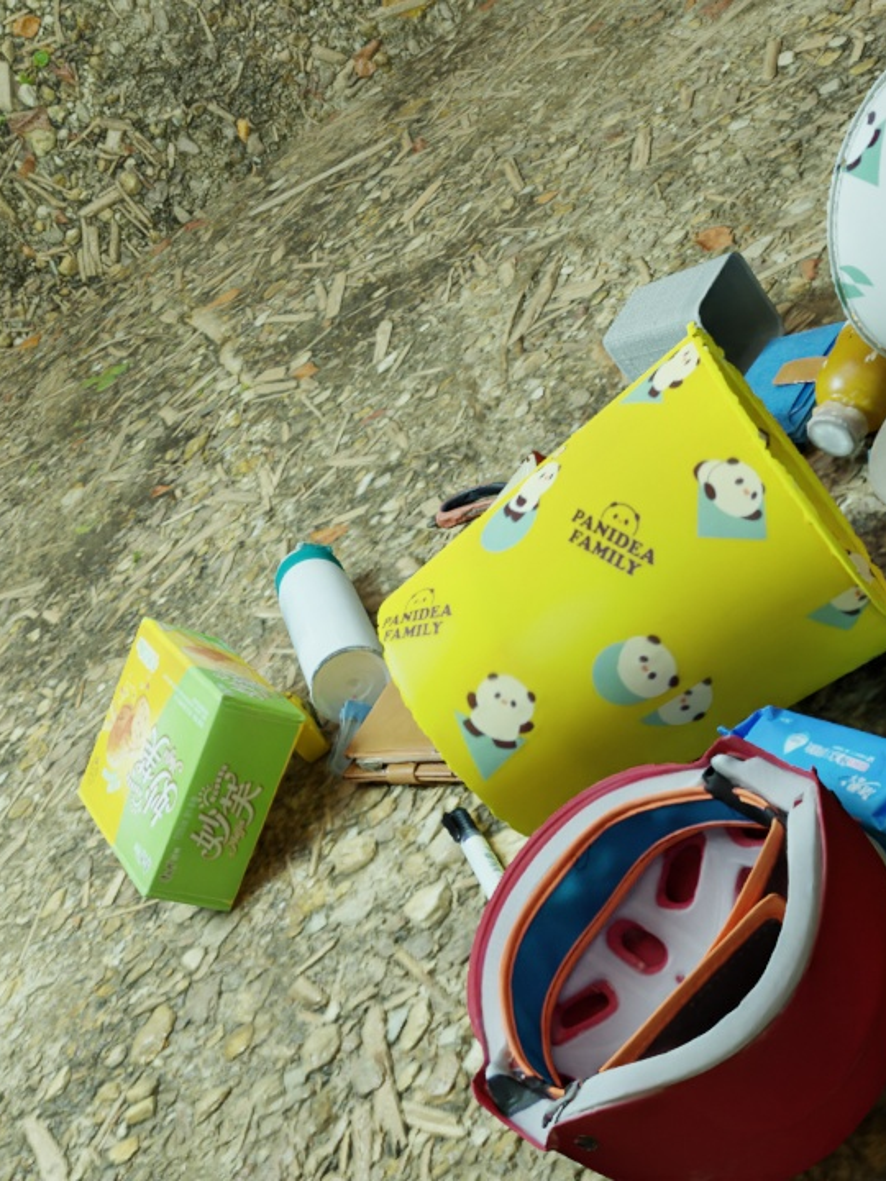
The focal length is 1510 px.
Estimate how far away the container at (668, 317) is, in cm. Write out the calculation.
Edge pixels: (611, 358), (769, 298)
Real span parallel to the image plane ≈ 14.1 cm
Span in the image = √((769 − 611)² + (358 − 298)²) = 169 px
Depth = focal length × real span ÷ span in the image = 1510 × 14.1 ÷ 169 = 126.0 cm
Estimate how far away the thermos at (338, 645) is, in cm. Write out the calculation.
Edge pixels: (303, 543), (354, 701)
Real span parallel to the image plane ≈ 13.7 cm
Span in the image = √((354 − 303)² + (701 − 543)²) = 166 px
Depth = focal length × real span ÷ span in the image = 1510 × 13.7 ÷ 166 = 124.6 cm
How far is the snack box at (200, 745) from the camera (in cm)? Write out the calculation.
Edge pixels: (246, 662), (126, 874)
Real span parallel to the image plane ≈ 18.5 cm
Span in the image = √((246 − 126)² + (874 − 662)²) = 244 px
Depth = focal length × real span ÷ span in the image = 1510 × 18.5 ÷ 244 = 114.5 cm
